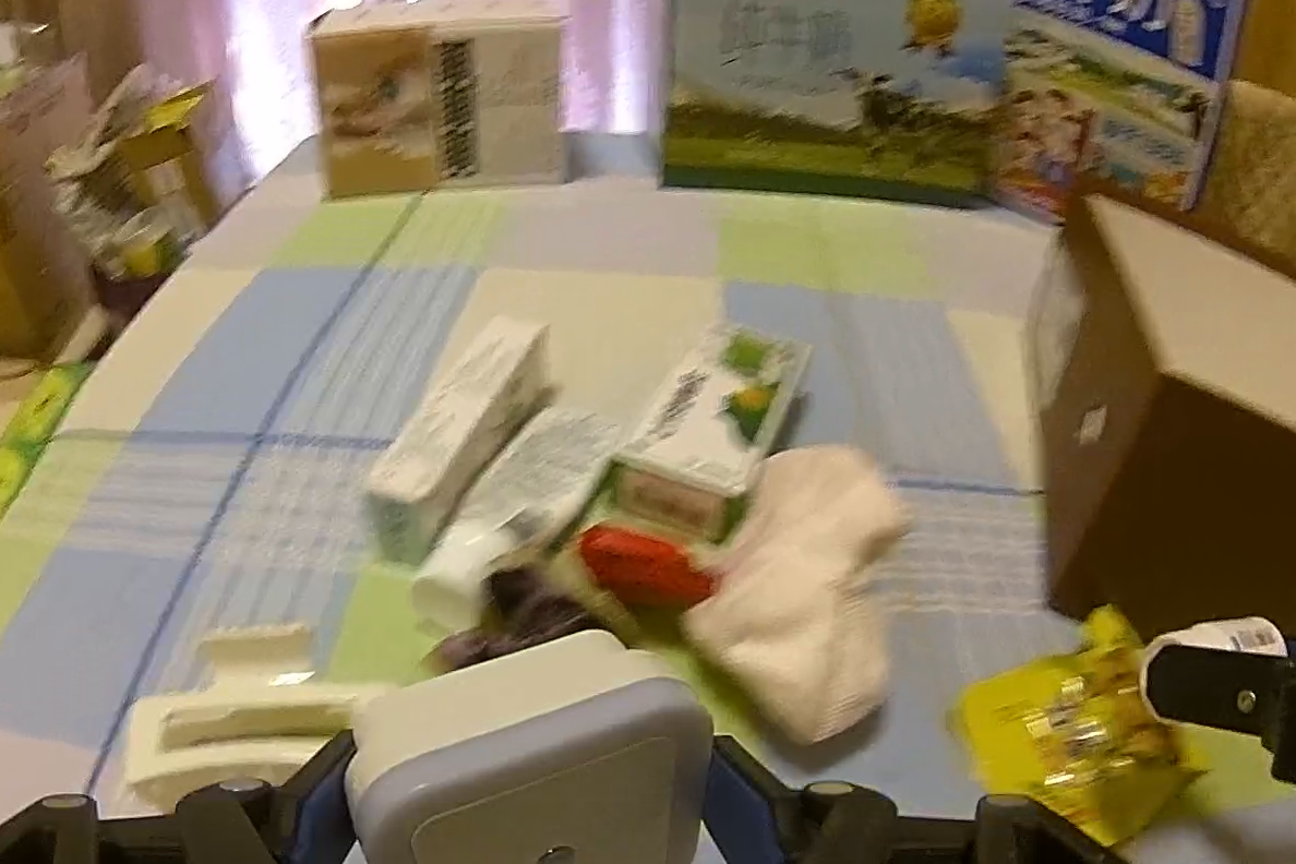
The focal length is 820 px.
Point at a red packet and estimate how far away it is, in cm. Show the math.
Location: (643, 563)
Opposite edges: (579, 555), (712, 592)
Size in pixels = sqrt((712 - 579)**2 + (592 - 555)**2) = 138 px
Real size ~ 4.5 cm
Depth = focal length * real size / size in pixels = 820 * 4.5 / 138 = 26.7 cm
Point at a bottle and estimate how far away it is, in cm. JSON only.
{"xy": [1215, 639], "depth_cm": 15.4}
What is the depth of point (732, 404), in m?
0.335
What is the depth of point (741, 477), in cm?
30.5
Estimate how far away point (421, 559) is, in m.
0.307
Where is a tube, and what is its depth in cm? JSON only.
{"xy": [517, 503], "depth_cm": 31.6}
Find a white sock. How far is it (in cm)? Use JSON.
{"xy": [801, 601], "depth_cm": 23.5}
